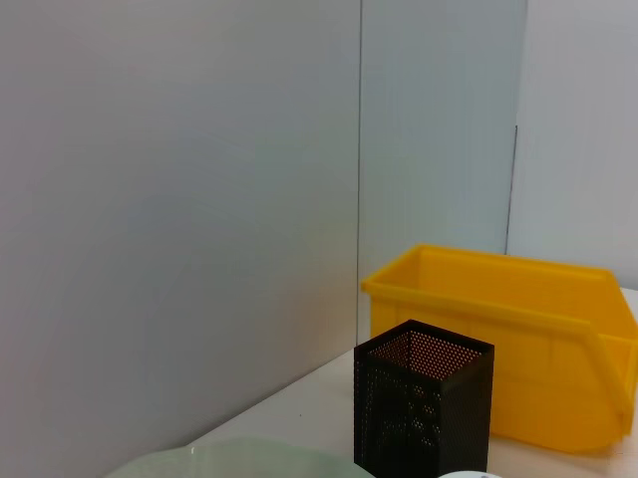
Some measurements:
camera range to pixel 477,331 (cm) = 49
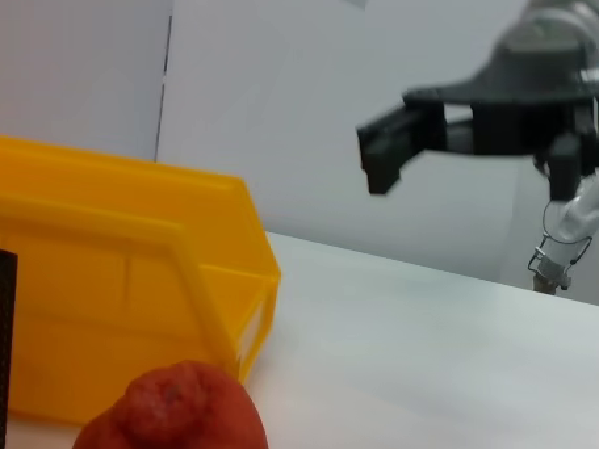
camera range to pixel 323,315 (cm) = 65
